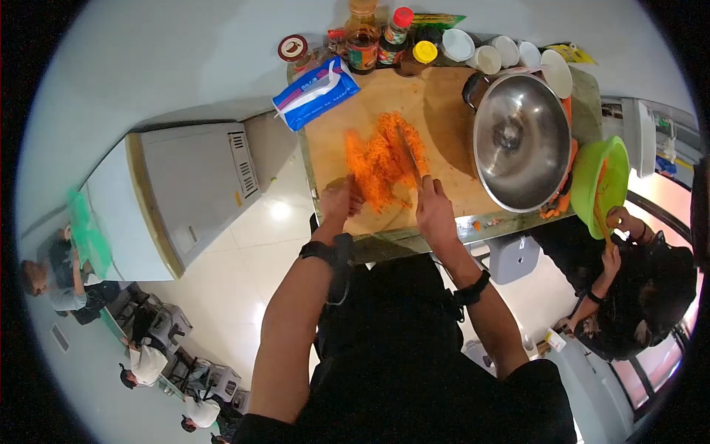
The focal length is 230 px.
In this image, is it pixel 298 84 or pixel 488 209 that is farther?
pixel 488 209

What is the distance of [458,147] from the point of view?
1.778ft

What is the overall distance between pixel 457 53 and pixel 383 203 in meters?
0.430

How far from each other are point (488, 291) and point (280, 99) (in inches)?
22.58

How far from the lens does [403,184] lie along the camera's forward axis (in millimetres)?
561

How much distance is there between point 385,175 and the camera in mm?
547

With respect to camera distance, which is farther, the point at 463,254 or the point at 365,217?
the point at 365,217

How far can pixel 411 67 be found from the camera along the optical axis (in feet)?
1.394

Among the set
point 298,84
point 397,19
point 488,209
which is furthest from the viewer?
point 488,209

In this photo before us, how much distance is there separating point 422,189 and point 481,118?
10.81 inches

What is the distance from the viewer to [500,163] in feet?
1.820

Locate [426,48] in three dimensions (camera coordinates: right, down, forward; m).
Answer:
(0.110, -0.288, 0.300)

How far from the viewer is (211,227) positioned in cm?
91.0

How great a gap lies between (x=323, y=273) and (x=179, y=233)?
70.9 cm

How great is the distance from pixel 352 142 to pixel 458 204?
33.6cm

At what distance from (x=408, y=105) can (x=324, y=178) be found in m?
0.275

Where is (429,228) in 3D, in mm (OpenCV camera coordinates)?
(133, 24, 437)

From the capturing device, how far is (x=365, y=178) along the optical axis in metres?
0.539

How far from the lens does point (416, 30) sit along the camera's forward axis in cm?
35.0

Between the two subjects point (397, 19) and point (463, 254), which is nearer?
point (397, 19)

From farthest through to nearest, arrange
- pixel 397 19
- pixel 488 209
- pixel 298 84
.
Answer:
pixel 488 209, pixel 298 84, pixel 397 19

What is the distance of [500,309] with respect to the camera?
352 mm

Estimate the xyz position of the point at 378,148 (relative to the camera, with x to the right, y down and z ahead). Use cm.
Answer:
(3.8, -15.5, 50.6)
